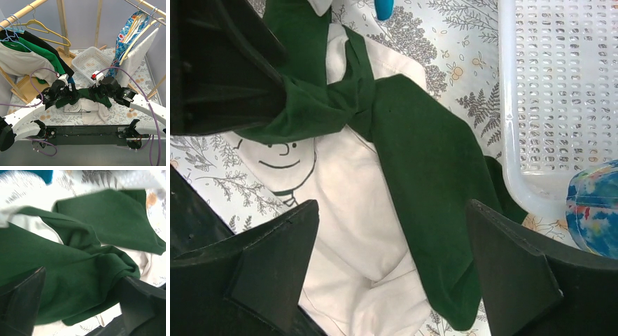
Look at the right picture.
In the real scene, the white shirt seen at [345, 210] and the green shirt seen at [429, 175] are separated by 9 cm, point to point.
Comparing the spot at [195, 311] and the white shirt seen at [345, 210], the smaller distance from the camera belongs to the spot at [195, 311].
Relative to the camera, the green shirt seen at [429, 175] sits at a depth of 27 cm.
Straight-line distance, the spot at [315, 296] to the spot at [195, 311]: 28 cm.
